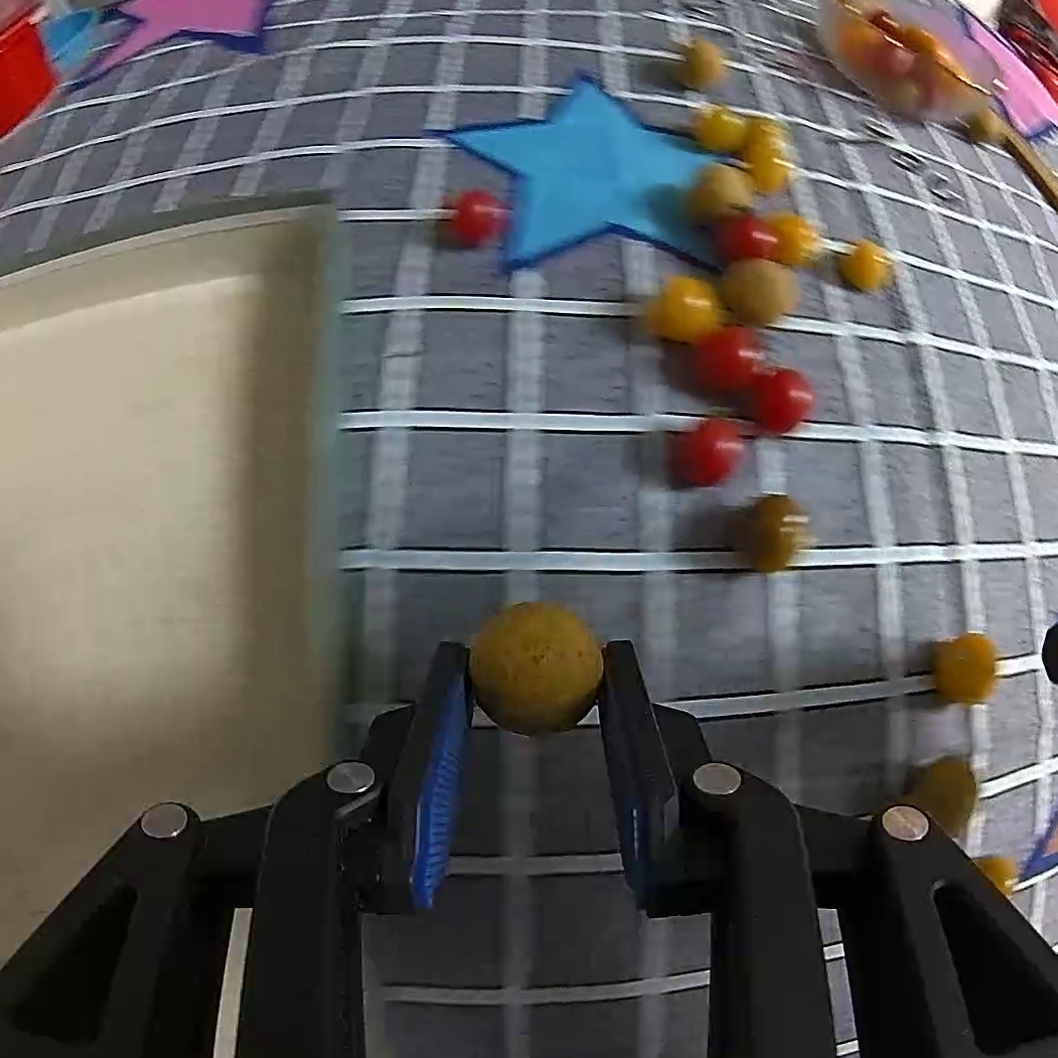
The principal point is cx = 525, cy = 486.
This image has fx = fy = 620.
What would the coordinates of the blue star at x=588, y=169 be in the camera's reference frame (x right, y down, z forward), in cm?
(2.1, -13.4, 22.7)
